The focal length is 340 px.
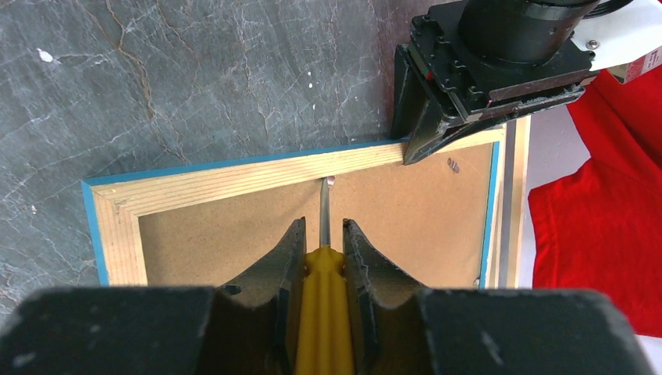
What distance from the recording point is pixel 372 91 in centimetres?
26.1

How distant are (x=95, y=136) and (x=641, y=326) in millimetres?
441

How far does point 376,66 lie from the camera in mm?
259

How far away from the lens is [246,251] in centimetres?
19.2

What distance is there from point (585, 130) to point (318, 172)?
31.7 centimetres

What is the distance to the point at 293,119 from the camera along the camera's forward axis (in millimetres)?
212

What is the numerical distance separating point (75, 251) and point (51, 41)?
0.084 metres

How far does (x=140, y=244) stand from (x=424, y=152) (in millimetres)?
199

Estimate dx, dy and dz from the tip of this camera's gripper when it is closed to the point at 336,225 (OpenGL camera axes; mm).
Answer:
(6, -9, -93)

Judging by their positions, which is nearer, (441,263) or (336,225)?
(336,225)

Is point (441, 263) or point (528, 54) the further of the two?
point (441, 263)

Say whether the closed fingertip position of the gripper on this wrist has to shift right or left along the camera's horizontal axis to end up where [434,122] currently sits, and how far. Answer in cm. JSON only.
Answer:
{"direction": "right", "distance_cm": 6.6}

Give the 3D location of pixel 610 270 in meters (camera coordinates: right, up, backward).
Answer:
(0.275, -0.080, -0.327)

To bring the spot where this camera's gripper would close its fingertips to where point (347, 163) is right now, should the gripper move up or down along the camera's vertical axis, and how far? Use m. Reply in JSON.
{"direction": "up", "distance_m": 0.033}

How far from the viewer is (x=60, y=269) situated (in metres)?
0.140

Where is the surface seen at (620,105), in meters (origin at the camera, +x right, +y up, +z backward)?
(0.293, 0.083, -0.337)

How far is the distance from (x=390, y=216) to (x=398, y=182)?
0.029 metres

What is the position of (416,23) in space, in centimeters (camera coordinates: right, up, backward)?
(5.4, 10.2, -20.8)

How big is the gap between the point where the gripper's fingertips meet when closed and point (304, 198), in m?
0.072

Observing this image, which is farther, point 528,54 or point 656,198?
point 656,198

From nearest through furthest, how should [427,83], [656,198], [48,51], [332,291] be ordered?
[332,291] < [48,51] < [427,83] < [656,198]

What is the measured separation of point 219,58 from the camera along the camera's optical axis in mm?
173

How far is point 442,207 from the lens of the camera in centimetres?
35.2

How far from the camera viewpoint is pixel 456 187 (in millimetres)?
369

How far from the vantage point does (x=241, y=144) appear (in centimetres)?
19.0

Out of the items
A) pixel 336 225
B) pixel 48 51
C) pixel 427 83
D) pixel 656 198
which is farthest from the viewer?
pixel 656 198

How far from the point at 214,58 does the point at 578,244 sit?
0.388 meters
